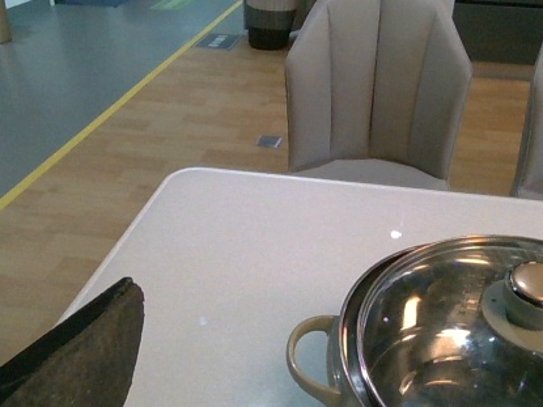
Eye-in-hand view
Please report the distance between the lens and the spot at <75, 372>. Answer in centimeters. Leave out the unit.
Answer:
7.8
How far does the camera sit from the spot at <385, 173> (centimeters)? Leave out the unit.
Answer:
147.4
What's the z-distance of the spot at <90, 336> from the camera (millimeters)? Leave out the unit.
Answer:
83
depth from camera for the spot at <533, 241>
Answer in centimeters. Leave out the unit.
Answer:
45.1
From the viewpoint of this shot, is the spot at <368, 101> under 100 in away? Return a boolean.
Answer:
True
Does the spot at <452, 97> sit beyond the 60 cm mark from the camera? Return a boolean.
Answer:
True
